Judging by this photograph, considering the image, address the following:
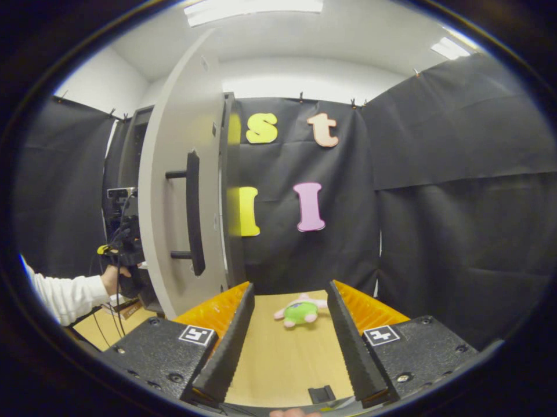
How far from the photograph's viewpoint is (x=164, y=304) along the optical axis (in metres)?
0.14

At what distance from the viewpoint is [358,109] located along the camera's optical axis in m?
1.02

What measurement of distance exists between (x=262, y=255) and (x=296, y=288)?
0.31m

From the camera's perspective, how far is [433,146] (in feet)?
1.78

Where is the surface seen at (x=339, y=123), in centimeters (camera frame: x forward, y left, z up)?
(102.1, -38.1, 62.4)

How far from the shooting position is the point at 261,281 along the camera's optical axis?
3.247 feet

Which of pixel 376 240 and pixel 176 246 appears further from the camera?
pixel 376 240

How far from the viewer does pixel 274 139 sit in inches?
40.93

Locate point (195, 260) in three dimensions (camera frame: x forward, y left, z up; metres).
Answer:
(0.173, 0.088, -0.061)

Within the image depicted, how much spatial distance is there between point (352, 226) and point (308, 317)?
2.051 ft

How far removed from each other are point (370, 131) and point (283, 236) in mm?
891

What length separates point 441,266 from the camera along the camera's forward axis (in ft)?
1.75

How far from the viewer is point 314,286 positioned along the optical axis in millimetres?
1005

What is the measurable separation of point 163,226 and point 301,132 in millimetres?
1059

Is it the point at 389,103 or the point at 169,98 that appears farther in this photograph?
the point at 389,103

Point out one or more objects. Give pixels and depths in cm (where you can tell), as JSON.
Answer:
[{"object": "light wood-grain tabletop", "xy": [277, 359]}, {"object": "long black bar handle", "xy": [192, 213]}, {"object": "soft plush toy", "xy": [300, 311], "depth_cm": 57.5}]

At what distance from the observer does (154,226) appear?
143mm

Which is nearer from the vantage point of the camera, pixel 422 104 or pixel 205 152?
pixel 205 152
